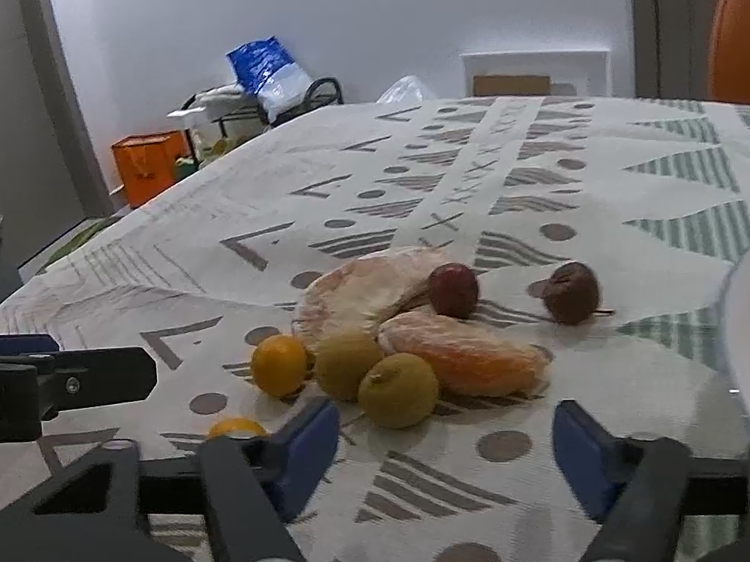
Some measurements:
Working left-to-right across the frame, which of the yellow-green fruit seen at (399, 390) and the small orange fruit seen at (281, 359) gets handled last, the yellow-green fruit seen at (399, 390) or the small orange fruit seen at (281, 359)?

the yellow-green fruit

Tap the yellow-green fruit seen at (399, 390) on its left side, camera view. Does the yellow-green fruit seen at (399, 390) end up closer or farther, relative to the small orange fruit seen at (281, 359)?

farther

